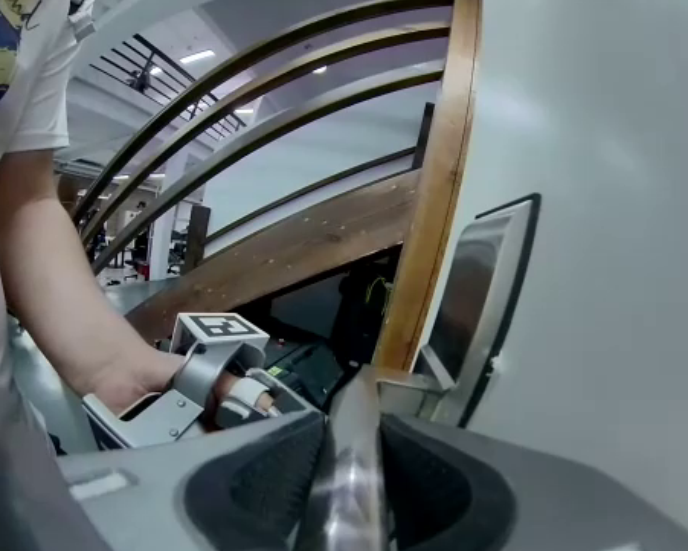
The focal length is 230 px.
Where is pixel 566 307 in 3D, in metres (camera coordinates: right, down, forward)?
(0.072, 0.008, 0.056)

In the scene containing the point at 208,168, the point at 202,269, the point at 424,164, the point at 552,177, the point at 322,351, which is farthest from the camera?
the point at 322,351

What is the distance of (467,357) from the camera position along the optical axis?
98 mm

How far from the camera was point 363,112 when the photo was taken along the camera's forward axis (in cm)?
189.5

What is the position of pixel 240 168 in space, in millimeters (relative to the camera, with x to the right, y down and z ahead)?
(-996, -1044, 2054)

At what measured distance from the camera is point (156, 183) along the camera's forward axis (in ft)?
8.353

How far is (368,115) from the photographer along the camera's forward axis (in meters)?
1.893

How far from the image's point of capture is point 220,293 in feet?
2.494

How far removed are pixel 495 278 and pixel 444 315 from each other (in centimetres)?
5.4

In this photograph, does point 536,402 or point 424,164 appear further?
point 424,164

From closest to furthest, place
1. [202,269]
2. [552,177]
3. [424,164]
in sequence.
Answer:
[552,177]
[424,164]
[202,269]

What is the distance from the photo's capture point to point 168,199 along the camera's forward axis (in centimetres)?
67.2

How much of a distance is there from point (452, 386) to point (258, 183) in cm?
229.6

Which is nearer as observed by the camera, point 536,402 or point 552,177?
point 536,402

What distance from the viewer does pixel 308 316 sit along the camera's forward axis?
1.584 metres

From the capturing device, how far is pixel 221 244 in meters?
2.106

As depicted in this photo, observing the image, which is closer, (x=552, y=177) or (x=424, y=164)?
(x=552, y=177)

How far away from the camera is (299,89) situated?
7.112 feet

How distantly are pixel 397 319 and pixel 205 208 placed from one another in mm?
2245

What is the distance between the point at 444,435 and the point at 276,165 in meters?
2.306

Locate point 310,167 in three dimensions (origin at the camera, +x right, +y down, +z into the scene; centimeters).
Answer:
(-29.9, -96.7, 197.0)

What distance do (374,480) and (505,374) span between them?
0.070m

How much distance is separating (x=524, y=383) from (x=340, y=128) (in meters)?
2.311
